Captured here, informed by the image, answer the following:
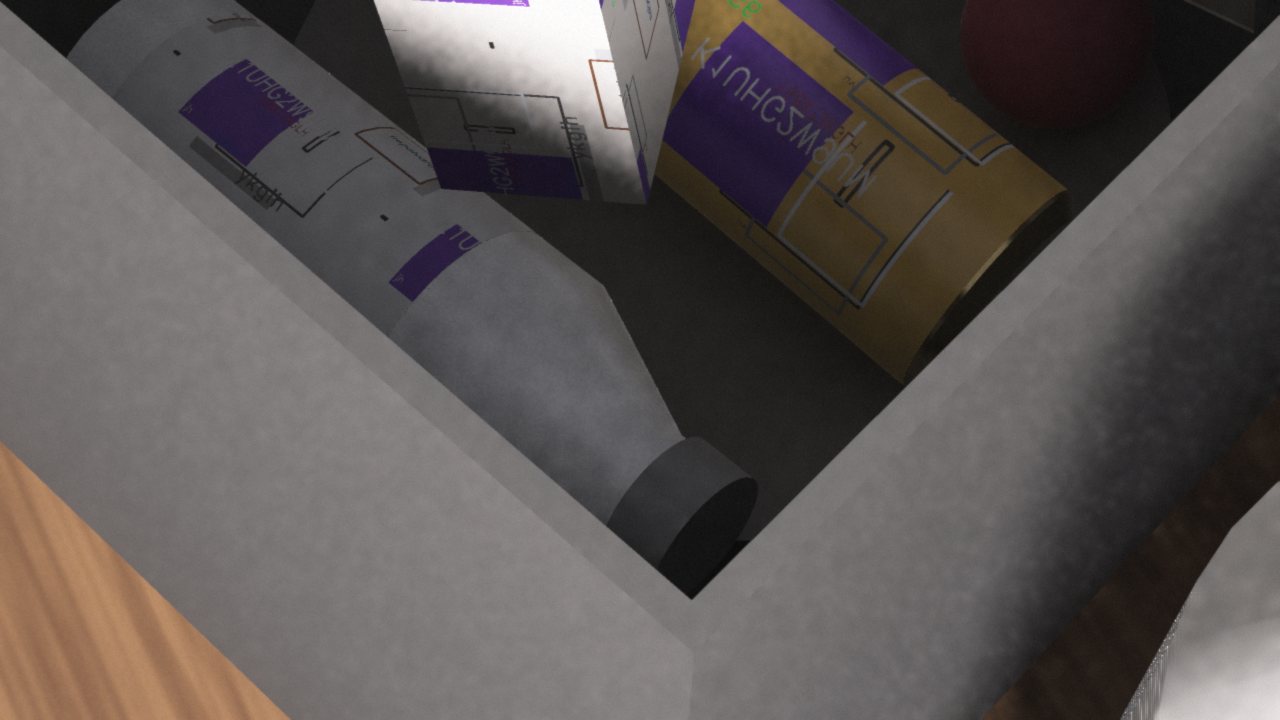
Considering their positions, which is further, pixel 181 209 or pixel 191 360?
pixel 191 360

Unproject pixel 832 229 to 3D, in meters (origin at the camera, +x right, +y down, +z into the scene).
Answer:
(0.039, -0.026, 0.477)

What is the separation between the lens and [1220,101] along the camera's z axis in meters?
0.297

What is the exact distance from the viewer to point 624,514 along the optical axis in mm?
434

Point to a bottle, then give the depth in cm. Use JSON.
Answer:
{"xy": [426, 268], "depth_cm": 44.6}

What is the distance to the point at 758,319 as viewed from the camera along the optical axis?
52.6 centimetres

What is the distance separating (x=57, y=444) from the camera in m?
0.467

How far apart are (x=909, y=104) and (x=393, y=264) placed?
0.113 m

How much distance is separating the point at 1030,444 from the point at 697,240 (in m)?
0.209

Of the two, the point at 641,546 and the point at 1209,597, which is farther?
the point at 641,546

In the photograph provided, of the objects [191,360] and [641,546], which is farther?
[641,546]

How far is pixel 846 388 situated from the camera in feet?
1.689

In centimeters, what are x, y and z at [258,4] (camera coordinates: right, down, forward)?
(-9.3, -8.6, 57.1)

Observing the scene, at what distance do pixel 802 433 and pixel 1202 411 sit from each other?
0.302ft

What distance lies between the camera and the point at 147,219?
0.997 feet

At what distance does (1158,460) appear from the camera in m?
0.445

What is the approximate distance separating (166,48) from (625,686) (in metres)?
0.233

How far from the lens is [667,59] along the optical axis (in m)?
0.406
